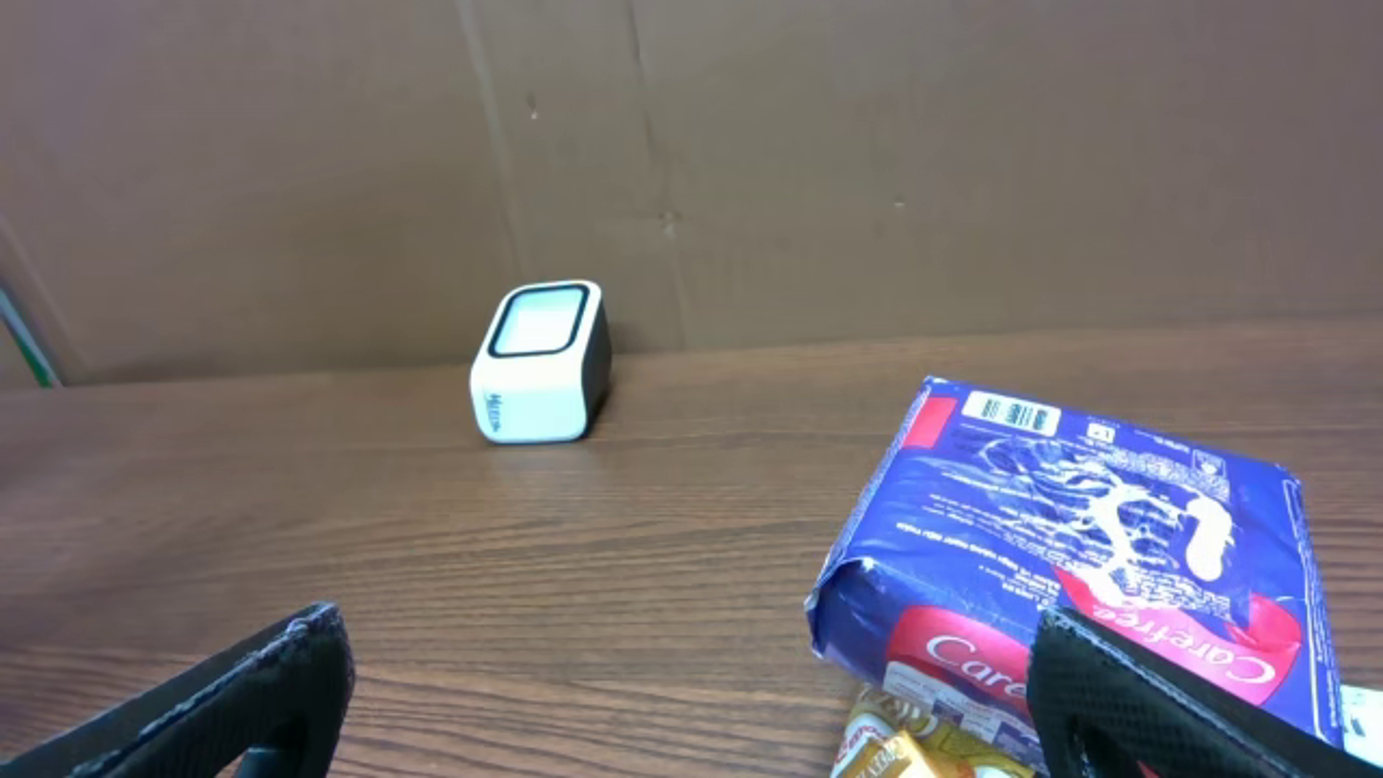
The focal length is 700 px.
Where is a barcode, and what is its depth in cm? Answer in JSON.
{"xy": [1021, 411], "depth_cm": 26.4}
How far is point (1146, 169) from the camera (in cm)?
52.4
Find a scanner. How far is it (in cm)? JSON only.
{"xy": [543, 359], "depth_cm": 52.5}
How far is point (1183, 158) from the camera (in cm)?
51.6
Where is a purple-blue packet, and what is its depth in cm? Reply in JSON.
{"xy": [1081, 543], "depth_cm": 21.0}
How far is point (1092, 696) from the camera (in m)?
0.080
